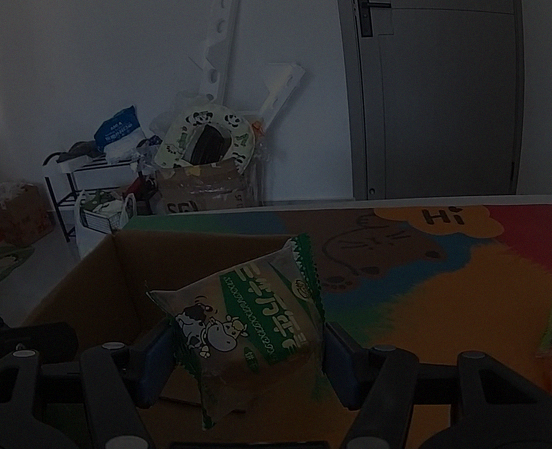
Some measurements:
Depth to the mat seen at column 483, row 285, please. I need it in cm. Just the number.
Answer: 35
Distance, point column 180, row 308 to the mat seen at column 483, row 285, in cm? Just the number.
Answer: 32
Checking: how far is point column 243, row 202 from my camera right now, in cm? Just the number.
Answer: 180
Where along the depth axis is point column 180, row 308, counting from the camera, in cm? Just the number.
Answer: 13
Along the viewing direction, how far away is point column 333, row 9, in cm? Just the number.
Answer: 161
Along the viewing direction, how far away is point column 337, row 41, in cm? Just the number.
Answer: 167
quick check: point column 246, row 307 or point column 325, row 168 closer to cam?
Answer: point column 246, row 307
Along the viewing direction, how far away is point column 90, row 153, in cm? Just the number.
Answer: 195
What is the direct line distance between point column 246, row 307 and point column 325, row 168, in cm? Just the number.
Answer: 186
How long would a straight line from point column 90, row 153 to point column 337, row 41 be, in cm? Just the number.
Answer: 133
